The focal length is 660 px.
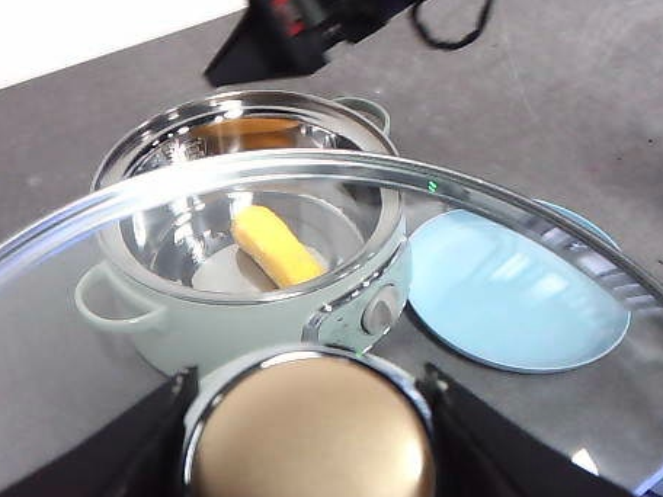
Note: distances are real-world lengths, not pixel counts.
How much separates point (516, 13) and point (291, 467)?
93.5 centimetres

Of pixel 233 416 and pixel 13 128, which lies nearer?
pixel 233 416

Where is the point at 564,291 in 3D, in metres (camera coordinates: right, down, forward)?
(0.202, 0.037, 0.581)

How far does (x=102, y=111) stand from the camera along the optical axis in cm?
78.6

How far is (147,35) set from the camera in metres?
0.906

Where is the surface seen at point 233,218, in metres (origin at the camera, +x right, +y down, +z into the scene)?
(-0.085, -0.026, 0.565)

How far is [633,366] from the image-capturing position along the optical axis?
54.0 cm

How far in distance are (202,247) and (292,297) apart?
0.582 feet

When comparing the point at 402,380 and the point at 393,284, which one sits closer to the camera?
the point at 402,380

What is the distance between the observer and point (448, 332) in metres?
0.548

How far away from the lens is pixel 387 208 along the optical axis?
18.85 inches

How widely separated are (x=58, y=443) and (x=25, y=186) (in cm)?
31.9

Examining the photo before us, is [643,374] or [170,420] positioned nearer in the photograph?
[170,420]

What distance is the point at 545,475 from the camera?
88 mm

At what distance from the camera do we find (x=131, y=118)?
2.545 feet

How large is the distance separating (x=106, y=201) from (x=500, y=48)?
2.550 ft

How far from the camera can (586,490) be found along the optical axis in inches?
3.33

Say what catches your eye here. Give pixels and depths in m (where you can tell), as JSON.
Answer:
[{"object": "corn", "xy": [276, 243], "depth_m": 0.526}, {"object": "glass lid", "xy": [531, 324]}]
